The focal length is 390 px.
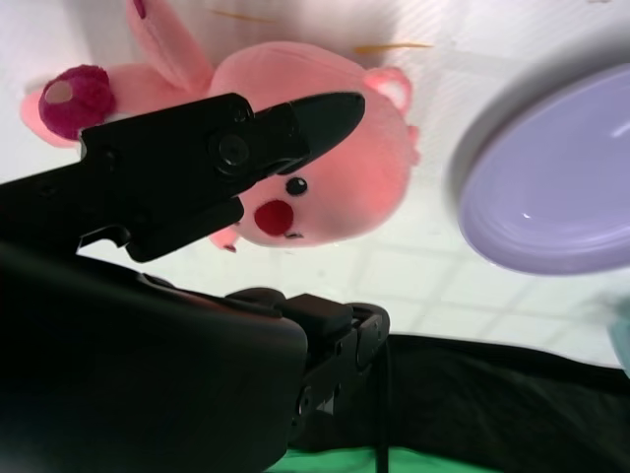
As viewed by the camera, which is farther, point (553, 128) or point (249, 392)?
point (553, 128)

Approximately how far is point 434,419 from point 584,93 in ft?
2.304

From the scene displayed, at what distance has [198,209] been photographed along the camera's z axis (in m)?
0.081

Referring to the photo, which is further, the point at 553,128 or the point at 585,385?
the point at 585,385

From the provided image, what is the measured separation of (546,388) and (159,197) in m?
0.896

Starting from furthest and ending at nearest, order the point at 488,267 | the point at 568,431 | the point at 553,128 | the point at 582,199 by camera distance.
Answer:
the point at 568,431, the point at 488,267, the point at 582,199, the point at 553,128

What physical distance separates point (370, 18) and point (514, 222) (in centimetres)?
19.5

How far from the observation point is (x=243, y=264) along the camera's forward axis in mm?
409

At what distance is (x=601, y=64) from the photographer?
0.221 m

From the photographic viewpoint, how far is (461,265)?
1.239 feet

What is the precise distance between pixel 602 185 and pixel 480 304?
185 millimetres

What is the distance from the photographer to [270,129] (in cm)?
9.0

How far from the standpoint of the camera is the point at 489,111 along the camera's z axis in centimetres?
25.1

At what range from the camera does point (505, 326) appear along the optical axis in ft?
1.504

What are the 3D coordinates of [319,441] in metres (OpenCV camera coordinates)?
(0.003, 0.398, 0.758)

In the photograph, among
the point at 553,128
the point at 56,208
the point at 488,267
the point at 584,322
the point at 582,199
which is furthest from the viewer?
the point at 584,322

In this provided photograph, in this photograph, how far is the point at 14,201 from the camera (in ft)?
0.199

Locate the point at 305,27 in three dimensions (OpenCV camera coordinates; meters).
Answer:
(-0.007, -0.121, 0.220)

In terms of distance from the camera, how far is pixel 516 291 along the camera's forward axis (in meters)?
0.400

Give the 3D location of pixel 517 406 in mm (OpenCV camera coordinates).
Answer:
(397, 332, 764)

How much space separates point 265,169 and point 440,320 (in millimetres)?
422

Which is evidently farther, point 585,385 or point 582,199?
point 585,385
